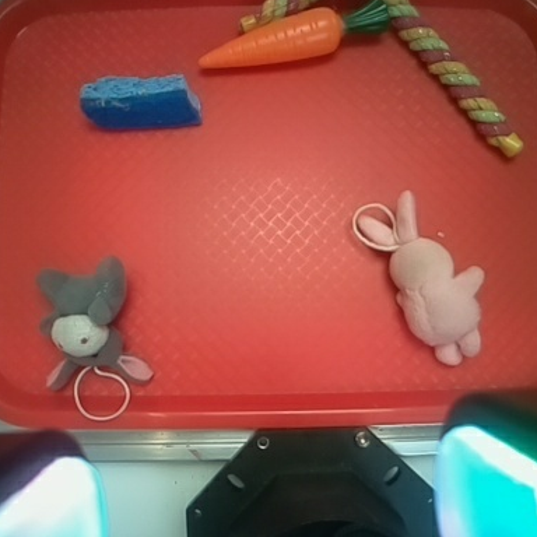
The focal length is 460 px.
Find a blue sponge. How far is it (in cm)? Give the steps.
Location: (141, 101)
Opposite edges: (80, 105), (199, 100)
Apparent size = √((199 − 80)² + (105 − 100)²) = 119 px
True size ≈ 7.3 cm
Depth = focal length × true size ÷ apparent size = 460 × 7.3 ÷ 119 = 28.2 cm
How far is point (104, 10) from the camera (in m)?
0.31
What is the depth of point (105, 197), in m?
0.30
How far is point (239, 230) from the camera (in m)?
0.30
